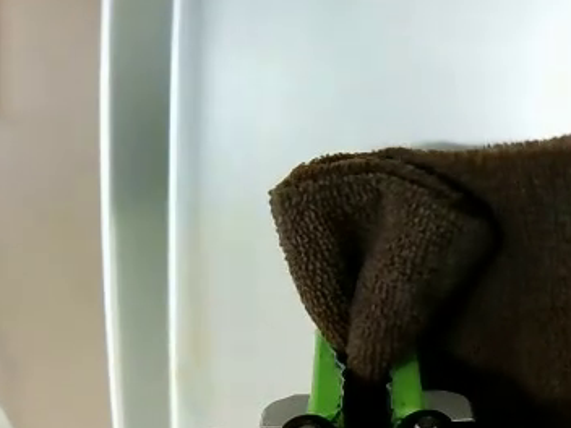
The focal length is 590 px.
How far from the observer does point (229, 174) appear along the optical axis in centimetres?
21.8

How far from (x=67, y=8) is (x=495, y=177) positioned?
0.279 metres

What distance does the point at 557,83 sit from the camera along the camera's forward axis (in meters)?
0.125

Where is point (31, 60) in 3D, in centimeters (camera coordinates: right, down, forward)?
(-17.1, -10.4, 36.7)

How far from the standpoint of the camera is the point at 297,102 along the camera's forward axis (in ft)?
0.611

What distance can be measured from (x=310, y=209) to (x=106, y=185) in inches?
5.35

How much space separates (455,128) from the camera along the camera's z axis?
147 mm

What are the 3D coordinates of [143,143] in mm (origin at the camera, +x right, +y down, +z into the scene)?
(-59, -29, 241)

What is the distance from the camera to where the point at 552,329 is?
12.4cm

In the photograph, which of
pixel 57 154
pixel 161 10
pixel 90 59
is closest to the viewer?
pixel 161 10

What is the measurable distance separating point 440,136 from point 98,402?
29.6 cm

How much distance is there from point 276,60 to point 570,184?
10.7 cm

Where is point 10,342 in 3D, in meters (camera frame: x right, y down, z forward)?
(-0.255, 0.123, 0.505)

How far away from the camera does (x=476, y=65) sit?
0.139m

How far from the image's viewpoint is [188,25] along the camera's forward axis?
223mm

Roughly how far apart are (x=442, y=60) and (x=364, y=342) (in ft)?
0.245

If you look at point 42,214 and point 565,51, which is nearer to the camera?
point 565,51

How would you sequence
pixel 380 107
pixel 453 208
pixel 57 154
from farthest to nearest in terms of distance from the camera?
pixel 57 154
pixel 380 107
pixel 453 208

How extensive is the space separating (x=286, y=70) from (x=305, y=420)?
11.9cm

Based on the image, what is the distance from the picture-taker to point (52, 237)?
1.218ft

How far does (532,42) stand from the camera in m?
0.127

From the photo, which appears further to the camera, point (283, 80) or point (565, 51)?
point (283, 80)

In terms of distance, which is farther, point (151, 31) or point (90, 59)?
point (90, 59)
